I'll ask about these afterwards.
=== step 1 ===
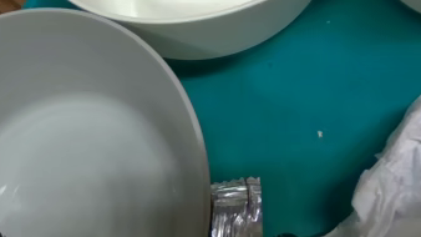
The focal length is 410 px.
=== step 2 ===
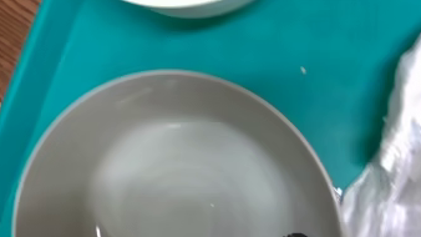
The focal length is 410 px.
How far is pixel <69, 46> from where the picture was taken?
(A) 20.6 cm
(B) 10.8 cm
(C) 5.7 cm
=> A
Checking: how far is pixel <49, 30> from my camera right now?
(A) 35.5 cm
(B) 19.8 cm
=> B
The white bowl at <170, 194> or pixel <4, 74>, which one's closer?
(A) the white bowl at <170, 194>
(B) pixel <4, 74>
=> A
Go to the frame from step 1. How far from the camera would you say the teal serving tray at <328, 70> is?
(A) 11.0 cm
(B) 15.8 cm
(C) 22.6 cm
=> B
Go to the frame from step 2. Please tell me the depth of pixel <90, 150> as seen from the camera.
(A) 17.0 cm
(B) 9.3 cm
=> A
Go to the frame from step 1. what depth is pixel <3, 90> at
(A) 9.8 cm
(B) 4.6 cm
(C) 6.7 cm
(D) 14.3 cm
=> D
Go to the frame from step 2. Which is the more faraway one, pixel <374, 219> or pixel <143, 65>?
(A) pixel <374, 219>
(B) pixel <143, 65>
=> B
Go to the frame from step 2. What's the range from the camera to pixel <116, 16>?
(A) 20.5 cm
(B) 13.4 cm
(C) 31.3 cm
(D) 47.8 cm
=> A
